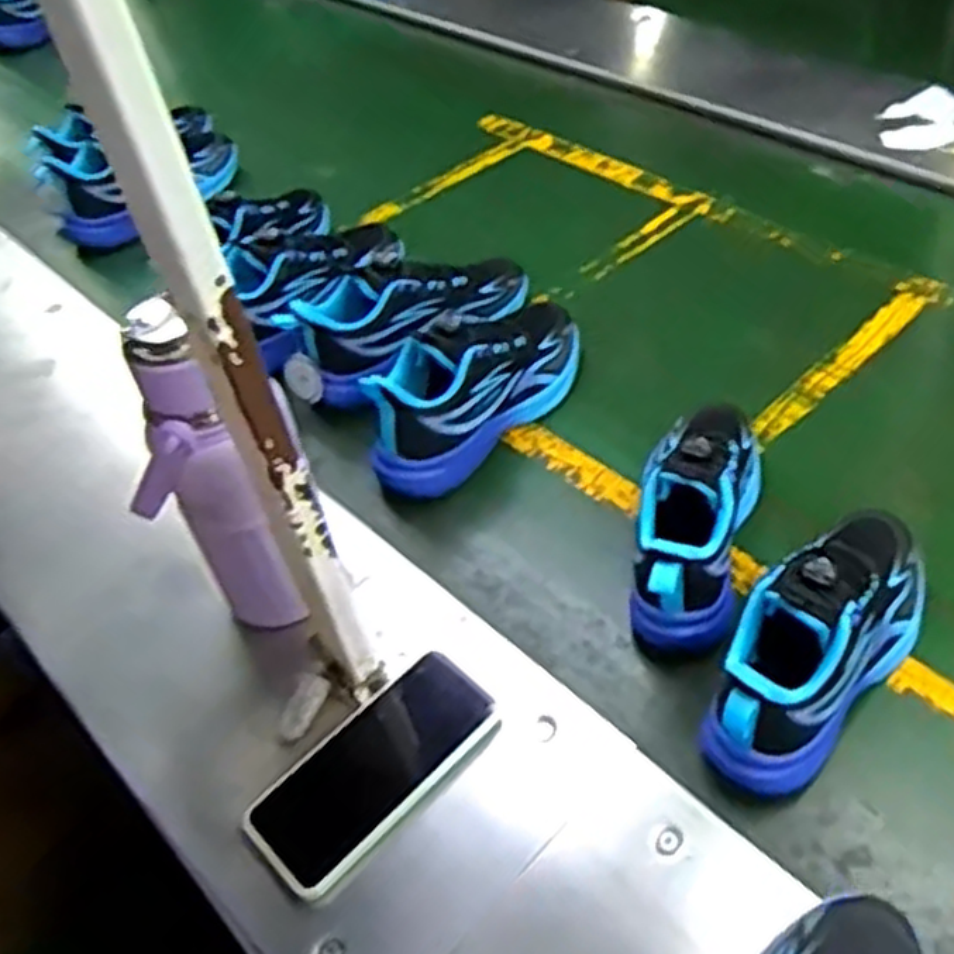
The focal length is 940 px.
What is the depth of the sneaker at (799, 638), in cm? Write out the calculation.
Edges: (906, 526), (715, 775)
True span across the view ≈ 20.9 cm
Apparent span = √((906 - 715)² + (775 - 526)²) = 314 px
Distance from the camera = focal length · true span / apparent span = 940 · 20.9 / 314 = 62.6 cm
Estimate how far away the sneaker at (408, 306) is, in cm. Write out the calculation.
Edges: (283, 382), (514, 262)
True span across the view ≈ 25.7 cm
Apparent span = √((514 - 283)² + (382 - 262)²) = 260 px
Distance from the camera = focal length · true span / apparent span = 940 · 25.7 / 260 = 92.9 cm
